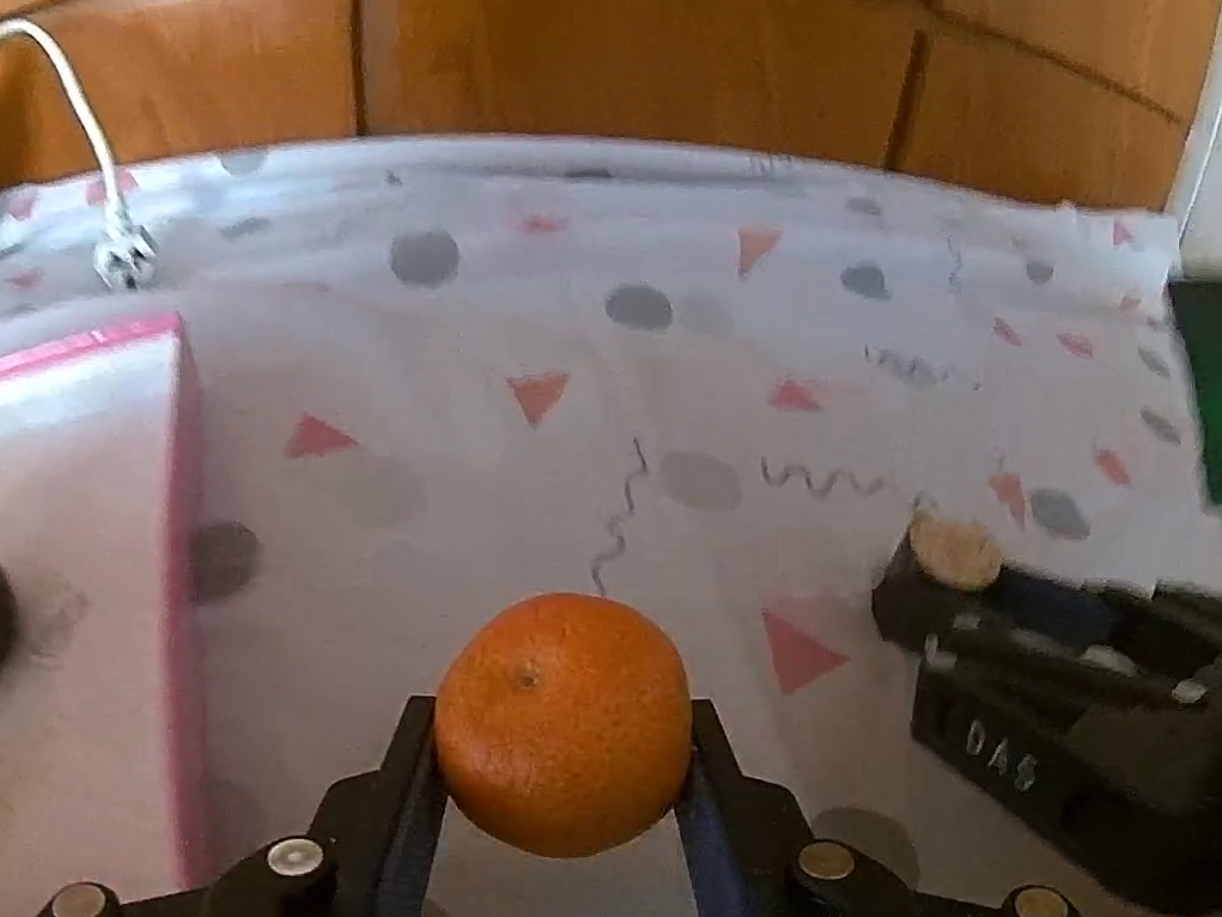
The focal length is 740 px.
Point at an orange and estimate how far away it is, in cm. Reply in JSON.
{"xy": [565, 702], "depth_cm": 9.9}
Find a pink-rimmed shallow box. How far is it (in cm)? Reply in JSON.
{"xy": [54, 459], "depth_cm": 21.6}
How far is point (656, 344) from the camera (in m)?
0.302
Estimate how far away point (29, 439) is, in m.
0.222
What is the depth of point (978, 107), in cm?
44.4
